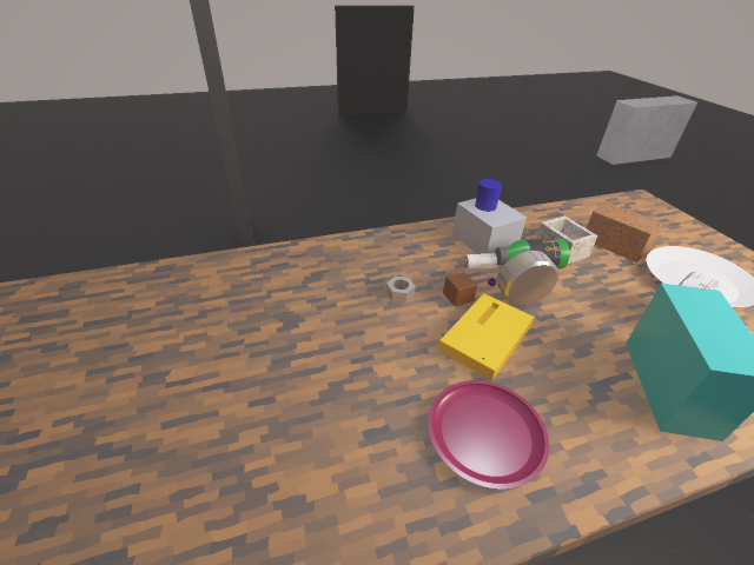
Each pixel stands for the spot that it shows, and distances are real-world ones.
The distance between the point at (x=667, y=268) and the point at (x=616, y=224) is 4.4 inches.
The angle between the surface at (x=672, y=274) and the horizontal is 0°.
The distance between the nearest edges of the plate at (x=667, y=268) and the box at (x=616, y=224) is 0.3 inches.
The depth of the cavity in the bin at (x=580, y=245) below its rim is 1.5 inches.
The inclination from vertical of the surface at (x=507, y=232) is 0°.
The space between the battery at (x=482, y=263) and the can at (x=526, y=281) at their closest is 2.3 inches.
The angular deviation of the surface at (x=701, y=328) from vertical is 90°.
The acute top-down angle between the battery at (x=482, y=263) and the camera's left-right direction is 7°.
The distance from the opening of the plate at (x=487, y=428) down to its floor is 0.3 inches.
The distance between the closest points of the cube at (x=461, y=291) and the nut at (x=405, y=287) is 1.8 inches.
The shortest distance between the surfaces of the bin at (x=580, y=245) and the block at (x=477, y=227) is 1.7 inches.
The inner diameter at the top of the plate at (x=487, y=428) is 4.8 inches.
